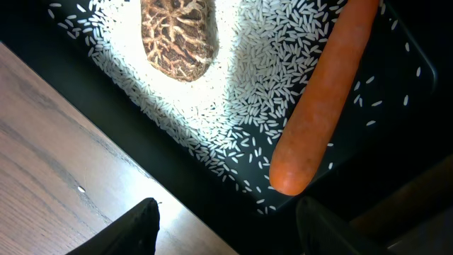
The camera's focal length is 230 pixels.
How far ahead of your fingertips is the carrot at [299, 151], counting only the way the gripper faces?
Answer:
52 mm.
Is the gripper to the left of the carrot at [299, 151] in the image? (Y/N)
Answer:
Y.
